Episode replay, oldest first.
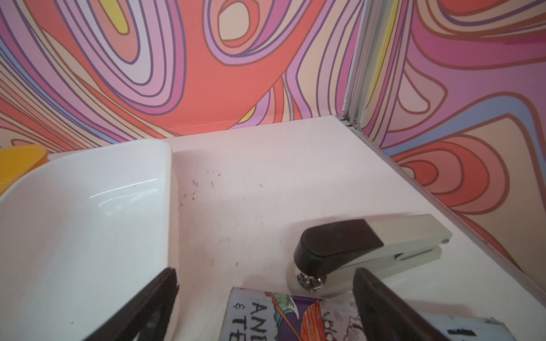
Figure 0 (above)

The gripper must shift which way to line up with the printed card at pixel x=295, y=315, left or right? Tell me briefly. Right, judging by the image.
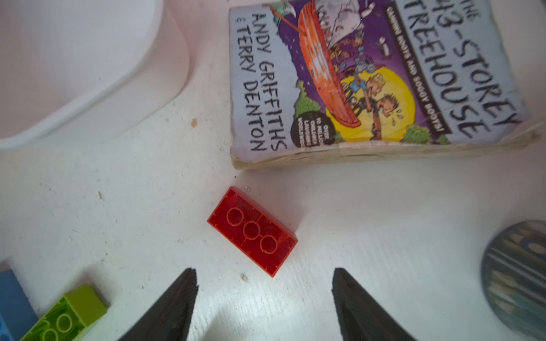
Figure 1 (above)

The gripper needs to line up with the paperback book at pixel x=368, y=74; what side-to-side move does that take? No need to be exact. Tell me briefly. About 80 mm right.
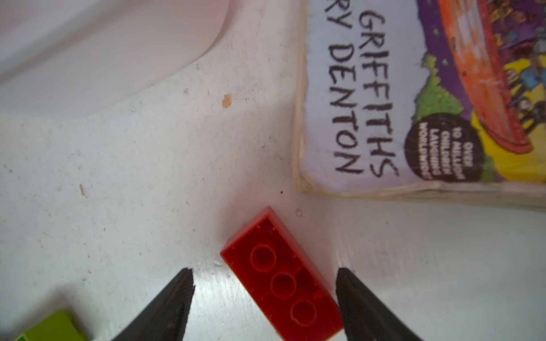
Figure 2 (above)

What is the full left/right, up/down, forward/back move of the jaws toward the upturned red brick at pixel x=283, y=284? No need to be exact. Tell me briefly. Approximately 12 mm right, 5 mm down and 0 mm back.
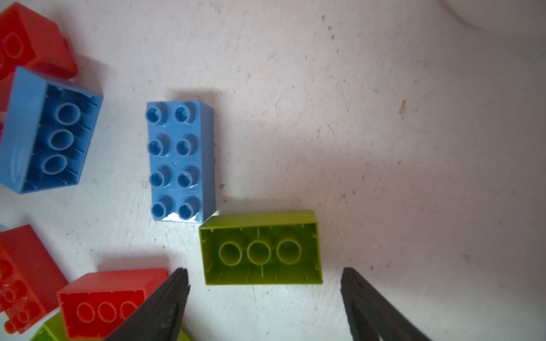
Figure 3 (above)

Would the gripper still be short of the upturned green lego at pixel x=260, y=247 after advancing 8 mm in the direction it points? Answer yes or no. yes
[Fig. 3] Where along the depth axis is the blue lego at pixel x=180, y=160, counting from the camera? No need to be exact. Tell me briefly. Approximately 108 mm.
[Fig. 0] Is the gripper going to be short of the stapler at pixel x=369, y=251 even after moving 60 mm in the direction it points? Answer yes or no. no
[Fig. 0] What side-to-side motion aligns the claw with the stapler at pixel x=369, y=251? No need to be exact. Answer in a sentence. I'd say 83 mm right.
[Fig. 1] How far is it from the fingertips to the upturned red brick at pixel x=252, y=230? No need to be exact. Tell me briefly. Looks like 54 mm.
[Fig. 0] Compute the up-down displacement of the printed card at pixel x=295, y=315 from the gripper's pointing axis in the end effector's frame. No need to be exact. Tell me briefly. Estimate: 67 mm down.
